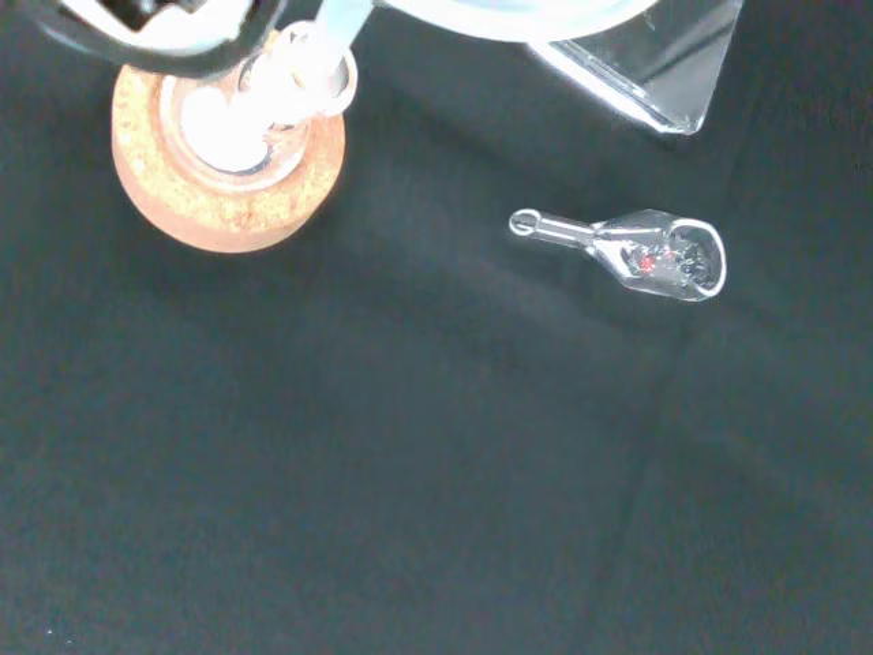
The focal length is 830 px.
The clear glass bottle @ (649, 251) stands 1.1 inches high.
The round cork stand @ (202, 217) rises 1.2 inches from the table.
